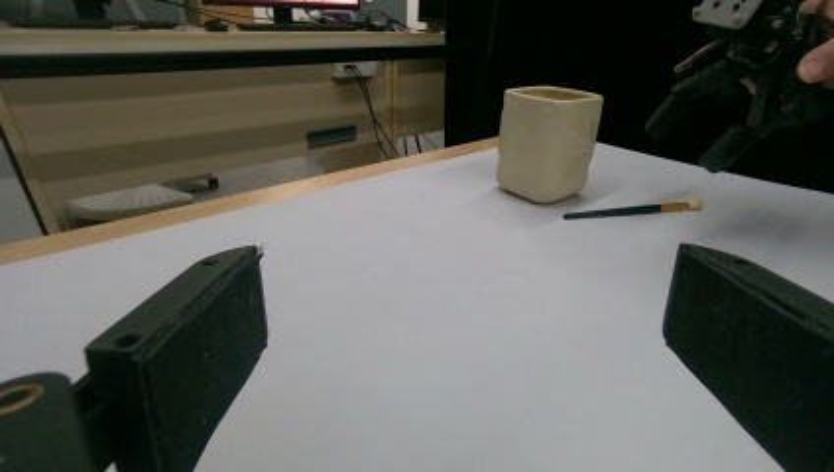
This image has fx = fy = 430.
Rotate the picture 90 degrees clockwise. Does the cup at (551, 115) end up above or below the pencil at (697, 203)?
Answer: Above.
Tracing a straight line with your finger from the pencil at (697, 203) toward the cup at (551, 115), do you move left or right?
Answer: Left.
